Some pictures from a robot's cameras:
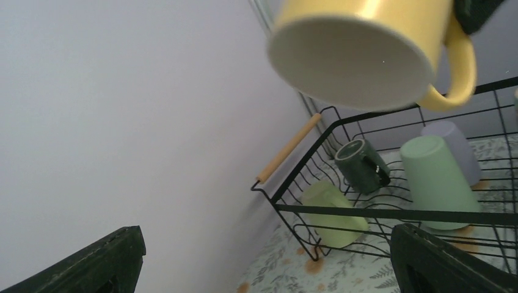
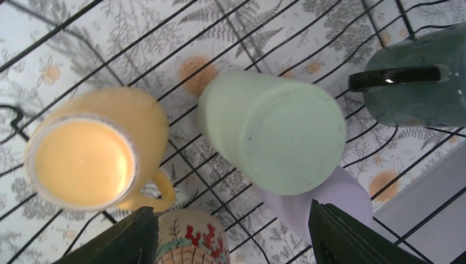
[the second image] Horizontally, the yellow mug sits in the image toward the left.
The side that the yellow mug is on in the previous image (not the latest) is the right.
